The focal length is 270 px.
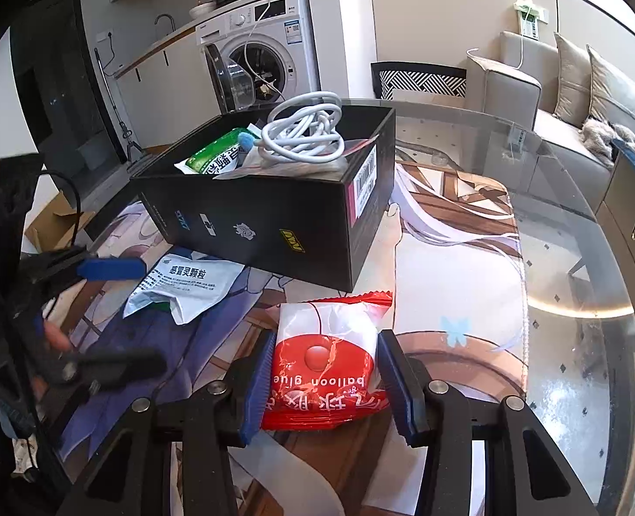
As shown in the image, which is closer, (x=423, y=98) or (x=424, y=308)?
(x=424, y=308)

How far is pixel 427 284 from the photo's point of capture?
0.151 metres

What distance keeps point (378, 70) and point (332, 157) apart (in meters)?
1.557

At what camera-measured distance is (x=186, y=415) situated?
0.202 ft

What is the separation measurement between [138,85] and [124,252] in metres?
2.076

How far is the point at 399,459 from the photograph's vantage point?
0.089 m

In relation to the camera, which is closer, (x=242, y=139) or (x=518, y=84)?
(x=242, y=139)

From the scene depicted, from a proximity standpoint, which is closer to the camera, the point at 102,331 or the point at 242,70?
the point at 102,331

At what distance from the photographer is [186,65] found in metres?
1.147

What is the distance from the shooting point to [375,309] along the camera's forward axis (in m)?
0.120

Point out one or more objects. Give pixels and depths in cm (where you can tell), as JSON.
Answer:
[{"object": "green packet", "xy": [216, 158], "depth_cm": 17.4}, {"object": "coiled white cable", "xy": [303, 134]}, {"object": "black box", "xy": [271, 214], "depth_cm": 13.3}, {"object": "mat", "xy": [445, 284], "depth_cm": 14.9}]

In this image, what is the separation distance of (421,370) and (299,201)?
0.284 feet

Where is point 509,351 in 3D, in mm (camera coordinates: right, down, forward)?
(105, 50, 111)

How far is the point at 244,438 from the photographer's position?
0.063 m

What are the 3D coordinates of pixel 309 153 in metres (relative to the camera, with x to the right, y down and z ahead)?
(-0.004, -0.043, 0.105)

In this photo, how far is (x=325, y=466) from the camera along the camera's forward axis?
0.303ft

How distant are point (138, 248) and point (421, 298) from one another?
25.7cm

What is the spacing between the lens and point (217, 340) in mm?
146
